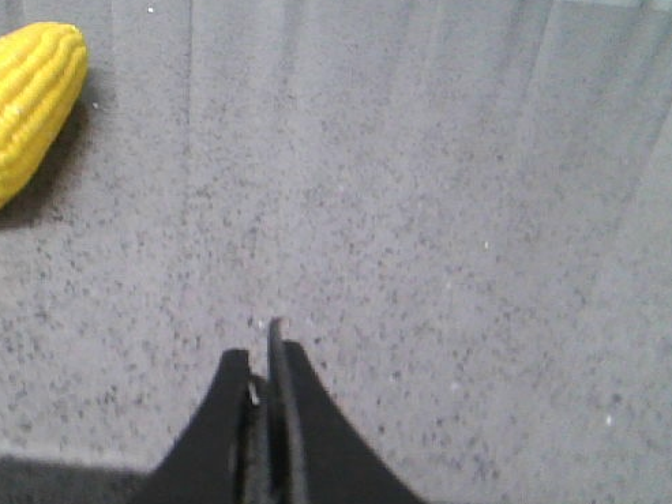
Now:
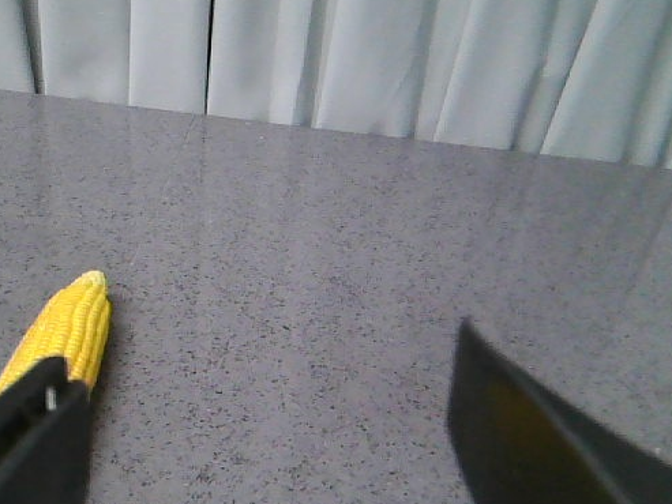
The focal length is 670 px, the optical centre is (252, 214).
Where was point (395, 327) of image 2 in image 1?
[414, 102]
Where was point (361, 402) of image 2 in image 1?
[381, 149]
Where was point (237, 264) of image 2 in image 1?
[233, 56]
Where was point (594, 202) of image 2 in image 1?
[616, 32]
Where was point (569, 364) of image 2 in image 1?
[610, 131]
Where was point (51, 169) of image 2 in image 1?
out of view
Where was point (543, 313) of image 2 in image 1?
[575, 99]
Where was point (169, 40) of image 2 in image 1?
out of view
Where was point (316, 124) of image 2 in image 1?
out of view
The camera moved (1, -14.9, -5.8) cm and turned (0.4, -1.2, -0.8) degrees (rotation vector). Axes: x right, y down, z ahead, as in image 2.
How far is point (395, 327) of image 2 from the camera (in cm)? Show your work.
In image 1: (414, 102)
Lens distortion: small
With the camera's turn undone = (414, 102) rotated by (-0.4, 1.2, 0.8) degrees = (430, 109)
Shift in y = 109 - 327 = -218 px
Pixels from centre = 109 - 214 = -105 px
Depth = (focal length × move down - pixels from centre × move ahead) / shift = (670 × (-14.9) - (-105) × (-5.8)) / (-218) = (-9983 - 609) / (-218) = -10592 / (-218) = 48.6 cm
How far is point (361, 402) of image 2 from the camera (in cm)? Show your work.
In image 1: (381, 149)
Lens distortion: small
With the camera's turn undone = (381, 149) rotated by (-0.4, 1.2, 0.8) degrees = (396, 155)
Shift in y = 155 - 402 = -247 px
Pixels from centre = 155 - 214 = -59 px
Depth = (focal length × move down - pixels from centre × move ahead) / shift = (670 × (-14.9) - (-59) × (-5.8)) / (-247) = (-9983 - 342.2) / (-247) = -10325.2 / (-247) = 41.8 cm
